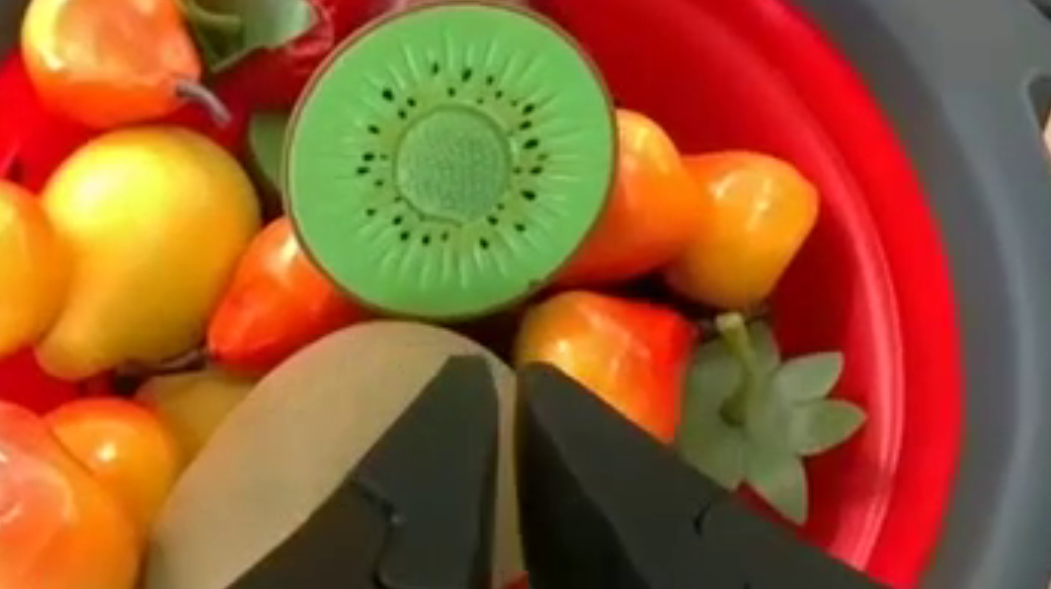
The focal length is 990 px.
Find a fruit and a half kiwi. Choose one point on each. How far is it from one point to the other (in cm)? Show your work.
Fruit: at (344, 274), depth ≈ 15.1 cm
Half kiwi: at (448, 162), depth ≈ 14.8 cm
Difference in the image plane ≈ 2.3 cm
Depth difference = 15.1 - 14.8 = 0.3 cm
Total distance = sqrt(difference in the image plane^2 + depth difference^2) = sqrt(2.3^2 + 0.3^2) = 2.3 cm
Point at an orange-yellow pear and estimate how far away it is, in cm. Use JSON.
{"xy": [7, 517], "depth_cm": 12.8}
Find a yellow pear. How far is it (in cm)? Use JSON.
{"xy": [141, 244], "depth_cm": 17.1}
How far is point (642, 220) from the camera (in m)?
0.169
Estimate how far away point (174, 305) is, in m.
0.175
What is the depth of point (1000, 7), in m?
0.176
